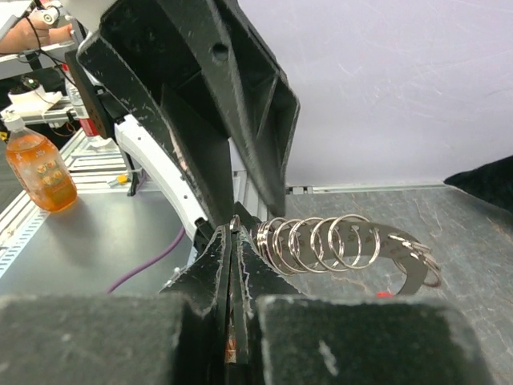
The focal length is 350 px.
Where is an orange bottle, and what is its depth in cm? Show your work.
Pixel: (33, 156)
Edge pixels: (14, 173), (56, 148)
Apparent span = √((56 - 14)² + (173 - 148)²) = 49 px
Actual span ≈ 9.1 cm
Distance from the camera = focal length · actual span / apparent span = 350 · 9.1 / 49 = 65.0 cm
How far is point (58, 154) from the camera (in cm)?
69.4
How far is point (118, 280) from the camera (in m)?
0.57
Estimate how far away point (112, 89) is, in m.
0.18
